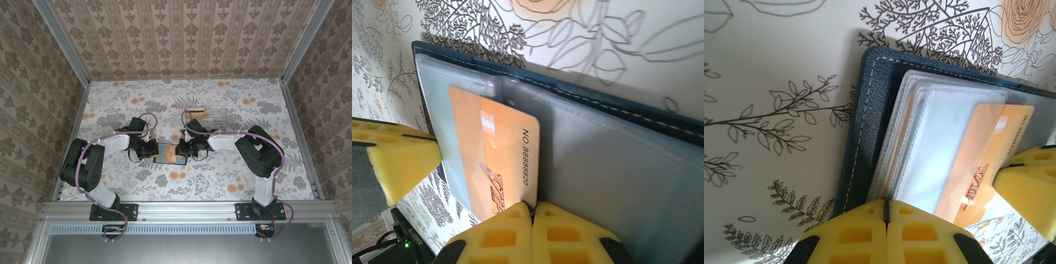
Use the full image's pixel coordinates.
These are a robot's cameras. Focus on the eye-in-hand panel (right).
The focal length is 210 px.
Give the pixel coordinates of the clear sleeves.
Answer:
(946,127)

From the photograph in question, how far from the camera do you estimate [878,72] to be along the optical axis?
0.234 feet

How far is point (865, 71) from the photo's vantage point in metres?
0.07

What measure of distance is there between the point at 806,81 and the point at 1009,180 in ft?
0.41

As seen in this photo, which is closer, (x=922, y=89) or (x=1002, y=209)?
(x=922, y=89)

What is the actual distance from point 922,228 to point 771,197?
5.3 cm

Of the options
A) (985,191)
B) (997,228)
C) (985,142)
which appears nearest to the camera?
(985,142)

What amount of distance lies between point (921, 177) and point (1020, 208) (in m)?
0.07

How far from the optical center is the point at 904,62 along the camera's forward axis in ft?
0.25

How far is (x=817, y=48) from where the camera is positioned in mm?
63

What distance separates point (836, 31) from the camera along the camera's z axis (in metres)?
0.06

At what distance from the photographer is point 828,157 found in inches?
3.13

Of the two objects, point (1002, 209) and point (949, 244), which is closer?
point (949, 244)

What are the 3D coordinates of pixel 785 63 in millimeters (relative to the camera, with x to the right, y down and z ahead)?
(-28, -19, 61)

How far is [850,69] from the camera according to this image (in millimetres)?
71

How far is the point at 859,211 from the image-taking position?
0.263ft

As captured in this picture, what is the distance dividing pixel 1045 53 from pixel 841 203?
14.7 cm

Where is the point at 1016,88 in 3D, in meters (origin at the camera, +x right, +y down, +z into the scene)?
(0.079, -0.026, 0.124)
